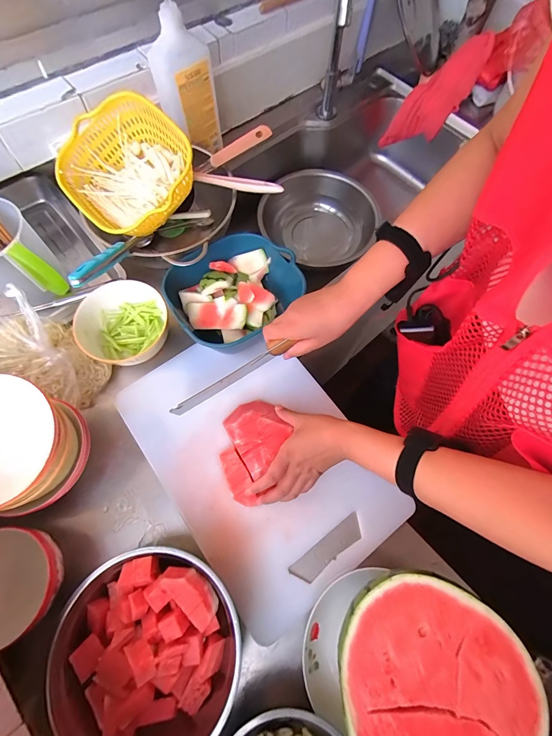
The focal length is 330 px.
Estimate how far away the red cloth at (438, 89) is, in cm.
86.6
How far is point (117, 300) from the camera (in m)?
0.52
